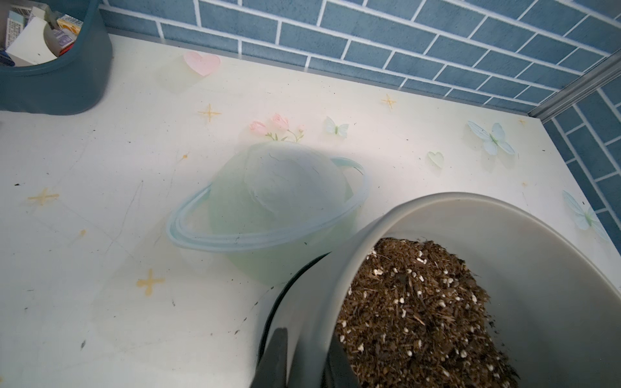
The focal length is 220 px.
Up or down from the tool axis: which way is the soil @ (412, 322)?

Go down.

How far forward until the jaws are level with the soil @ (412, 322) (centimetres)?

Roughly 4.7cm ahead of the tips.

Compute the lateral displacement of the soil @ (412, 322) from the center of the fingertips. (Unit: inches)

Probably 3.2in to the right.

